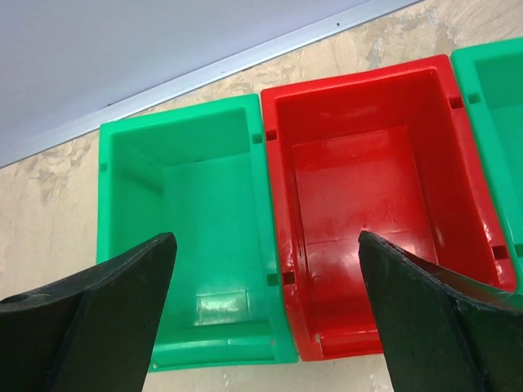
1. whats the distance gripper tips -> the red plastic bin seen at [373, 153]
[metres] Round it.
~0.16 metres.
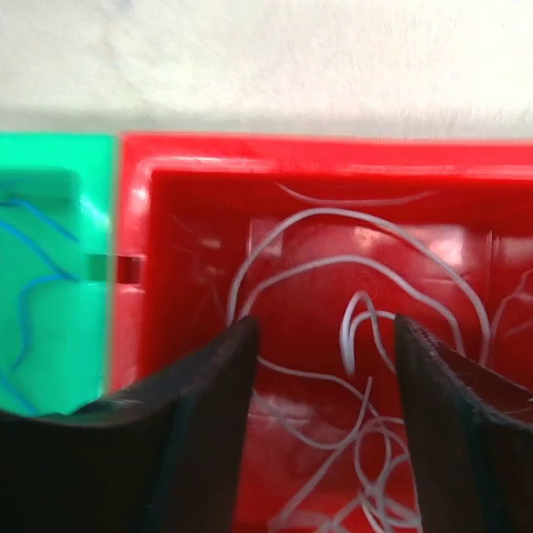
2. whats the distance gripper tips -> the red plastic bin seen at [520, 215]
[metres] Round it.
~0.07 metres.
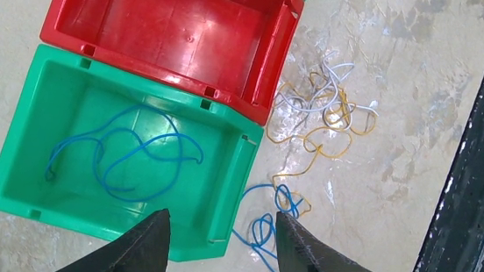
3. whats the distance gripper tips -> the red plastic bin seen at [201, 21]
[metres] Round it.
~0.24 metres.
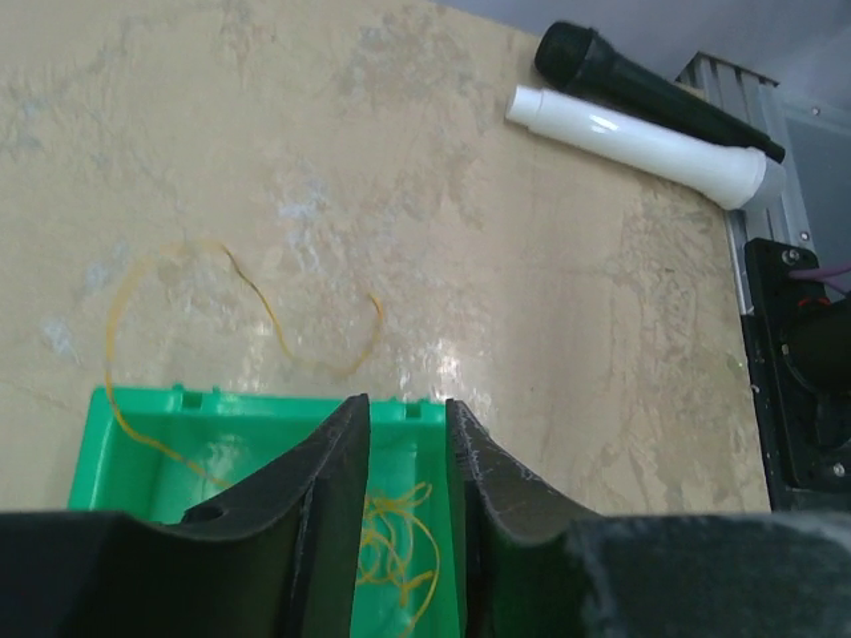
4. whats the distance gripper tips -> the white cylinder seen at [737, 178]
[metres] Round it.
~0.38 metres.
